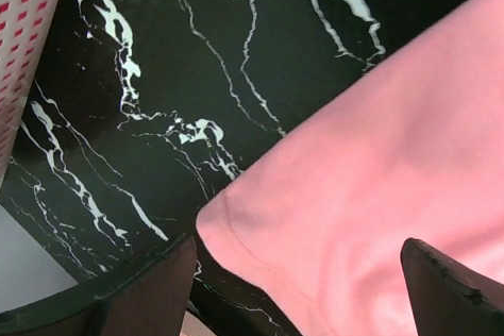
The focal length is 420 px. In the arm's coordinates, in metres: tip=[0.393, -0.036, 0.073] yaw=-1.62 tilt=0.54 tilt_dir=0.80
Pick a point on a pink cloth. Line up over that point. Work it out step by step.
Pink cloth: pixel (501, 121)
Going straight down, the gripper lands at: (349, 182)
Gap right in the picture ≈ 0.058 m
Gap up in the picture ≈ 0.038 m
Picture right, in the arm's axes = (cos(yaw), sin(yaw)) = (cos(-1.62), sin(-1.62)) = (-0.049, -0.999)
Picture up, in the arm's axes = (-sin(yaw), cos(yaw)) = (0.999, -0.049)
Move = gap right × picture right + gap up × picture up = 0.058 × (-0.049, -0.999) + 0.038 × (0.999, -0.049) = (0.035, -0.060) m
Target = tip + move = (0.393, -0.036) + (0.035, -0.060) = (0.428, -0.096) m
Length of the move = √(0.035² + (-0.060)²) = 0.069 m
Lined up before moving (within 0.02 m)? 0.069 ≥ 0.02, so no
